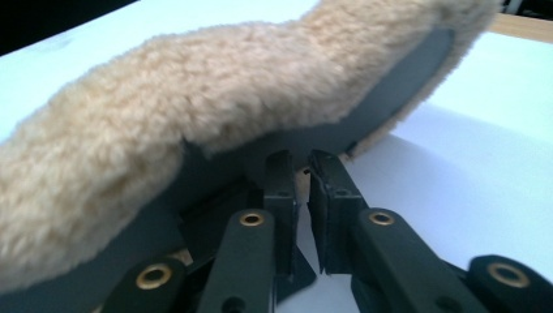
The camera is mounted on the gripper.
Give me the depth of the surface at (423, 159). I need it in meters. Roughly 0.197 m from the viewpoint.
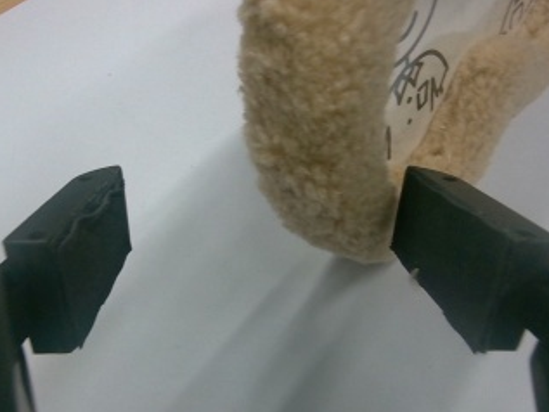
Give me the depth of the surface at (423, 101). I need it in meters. Roughly 0.148 m from the viewpoint.
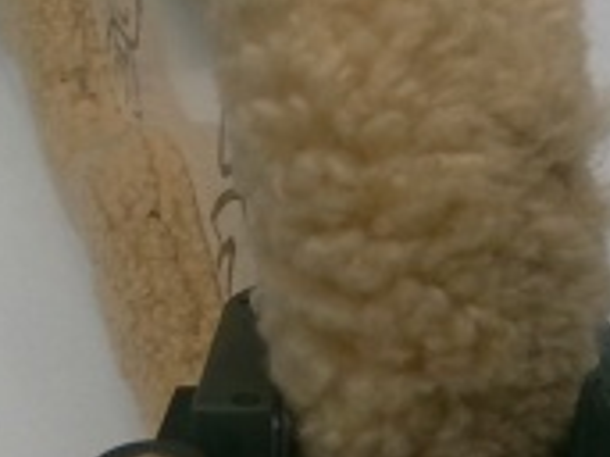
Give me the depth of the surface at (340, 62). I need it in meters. Roughly 0.071 m from the viewpoint.
